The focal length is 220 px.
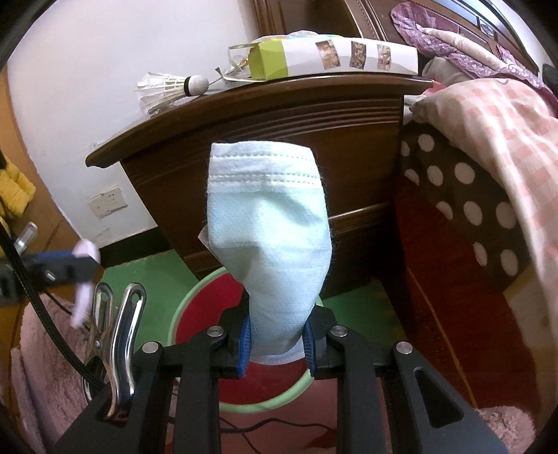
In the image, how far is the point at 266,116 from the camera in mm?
238

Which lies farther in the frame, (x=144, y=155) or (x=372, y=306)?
(x=372, y=306)

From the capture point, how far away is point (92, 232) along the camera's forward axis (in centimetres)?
66.6

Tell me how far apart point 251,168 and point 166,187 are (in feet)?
0.794

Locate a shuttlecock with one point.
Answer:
(173, 86)

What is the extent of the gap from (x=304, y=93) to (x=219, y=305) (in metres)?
0.376

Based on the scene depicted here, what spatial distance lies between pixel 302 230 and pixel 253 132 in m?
0.207

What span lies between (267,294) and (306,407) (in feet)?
1.661

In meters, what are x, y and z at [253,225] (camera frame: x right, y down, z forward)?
(-0.009, -0.001, 0.076)

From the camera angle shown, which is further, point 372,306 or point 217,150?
point 372,306

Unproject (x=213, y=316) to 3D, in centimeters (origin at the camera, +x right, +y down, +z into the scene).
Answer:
(-12.5, 17.0, 37.7)

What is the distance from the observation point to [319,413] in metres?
0.372

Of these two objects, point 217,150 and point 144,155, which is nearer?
point 217,150

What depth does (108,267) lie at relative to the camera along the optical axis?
78.6 centimetres

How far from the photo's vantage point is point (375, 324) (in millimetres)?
504

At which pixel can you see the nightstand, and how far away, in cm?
[278,115], 24.1 cm

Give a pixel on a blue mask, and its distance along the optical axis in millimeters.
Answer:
(275,223), 78 millimeters

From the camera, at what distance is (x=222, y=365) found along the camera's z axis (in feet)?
0.210

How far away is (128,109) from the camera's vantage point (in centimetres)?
46.1

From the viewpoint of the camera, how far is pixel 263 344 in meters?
0.100
